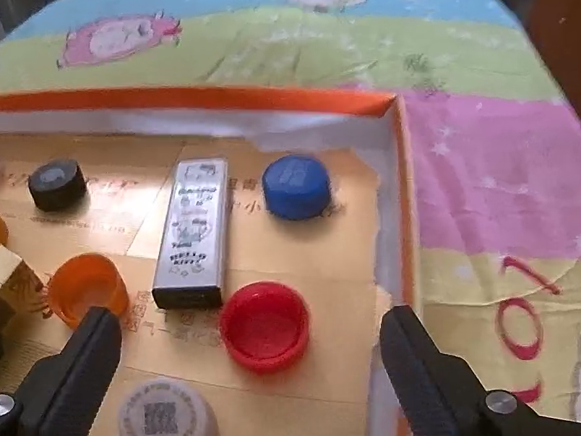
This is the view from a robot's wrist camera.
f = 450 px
Q: If this photo were flipped top to bottom, which half would the part of the cartoon-print cloth near [537, 283] appear in, left or right?
A: right
Q: If the camera pans steadily, which direction, left or right, keeps the cartoon-print cloth near [537, 283] in view the longest?
A: right
Q: If the robot must leave behind whichever item appears nearer the bottom of the photo, which of the blue cap near [296, 181] or the red cap near [264, 322] does it take?
A: the blue cap
